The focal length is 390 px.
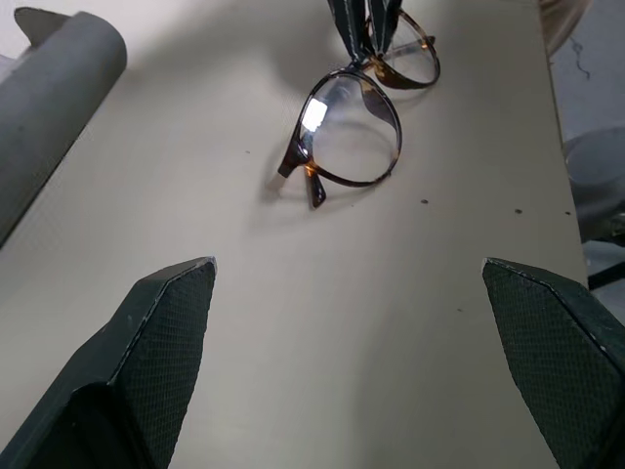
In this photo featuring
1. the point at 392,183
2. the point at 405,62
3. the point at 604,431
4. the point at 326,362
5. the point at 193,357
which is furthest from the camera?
the point at 405,62

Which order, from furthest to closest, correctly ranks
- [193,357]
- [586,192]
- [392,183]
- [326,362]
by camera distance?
[586,192] → [392,183] → [326,362] → [193,357]

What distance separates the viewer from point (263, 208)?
16.0cm

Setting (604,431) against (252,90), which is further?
(252,90)

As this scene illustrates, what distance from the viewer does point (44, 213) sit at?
16.6 centimetres

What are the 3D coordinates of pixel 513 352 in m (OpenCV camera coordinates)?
(0.045, 0.027, 0.087)

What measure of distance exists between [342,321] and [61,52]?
7.13 inches

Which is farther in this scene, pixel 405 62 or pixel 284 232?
pixel 405 62

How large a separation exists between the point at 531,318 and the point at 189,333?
0.072 m

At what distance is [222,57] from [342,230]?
0.136 meters

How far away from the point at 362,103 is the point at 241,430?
15.2 centimetres

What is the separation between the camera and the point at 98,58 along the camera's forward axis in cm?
19.9

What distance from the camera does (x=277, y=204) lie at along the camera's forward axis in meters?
0.160

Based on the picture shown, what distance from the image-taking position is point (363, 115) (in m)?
0.185

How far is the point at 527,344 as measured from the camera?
81mm

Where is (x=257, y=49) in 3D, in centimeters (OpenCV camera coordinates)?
(-3.2, -10.7, 22.1)

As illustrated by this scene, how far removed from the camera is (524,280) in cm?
8.3

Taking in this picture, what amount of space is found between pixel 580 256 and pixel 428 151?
72 mm

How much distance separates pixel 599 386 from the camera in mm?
61

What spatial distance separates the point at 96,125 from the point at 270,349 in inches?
5.99

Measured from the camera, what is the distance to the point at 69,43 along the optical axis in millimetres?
185

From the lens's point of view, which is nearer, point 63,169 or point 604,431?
point 604,431

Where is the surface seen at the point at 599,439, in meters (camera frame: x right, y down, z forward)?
(0.045, 0.032, 0.061)
